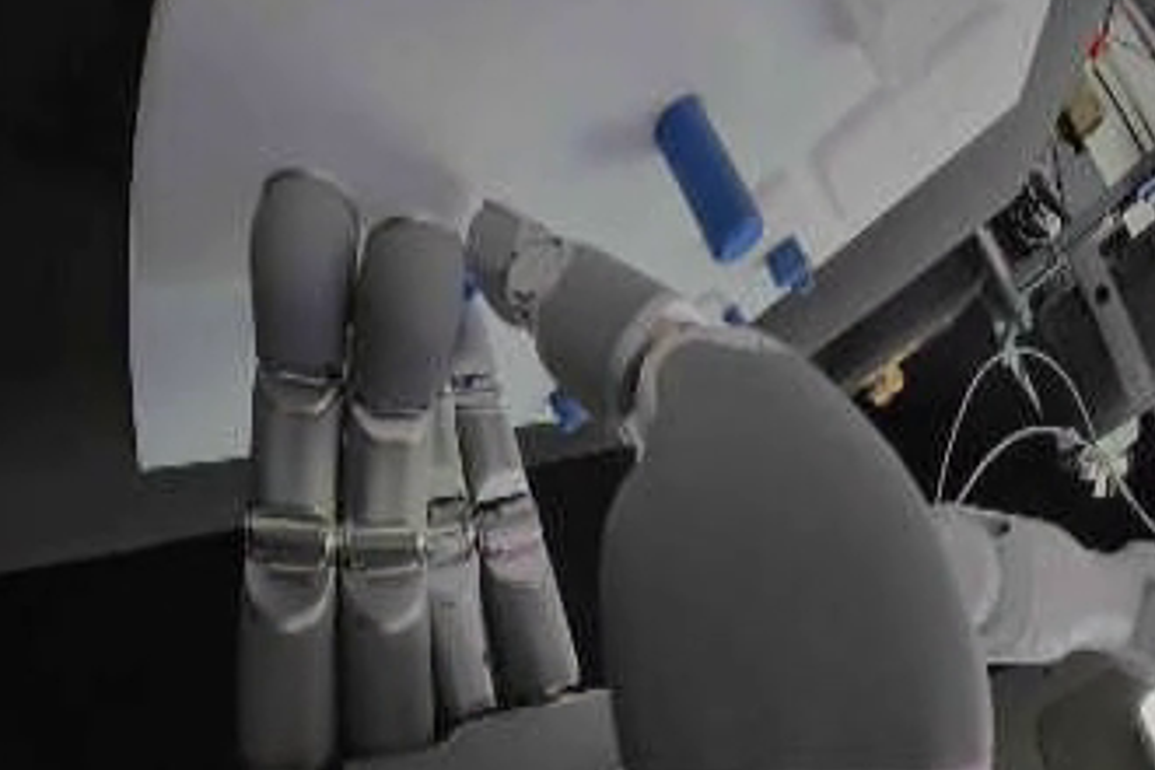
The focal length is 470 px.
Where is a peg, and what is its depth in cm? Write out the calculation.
Location: (708, 173)
Endpoints: (679, 194), (735, 165)
Span in pixels = √((735 - 679)² + (194 - 165)²) = 63 px
Physical span ≈ 1.7 cm
Distance = focal length · physical span / span in pixels = 470 · 1.7 / 63 = 12.7 cm
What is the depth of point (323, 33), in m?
0.070
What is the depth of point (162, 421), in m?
0.132
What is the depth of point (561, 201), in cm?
15.0
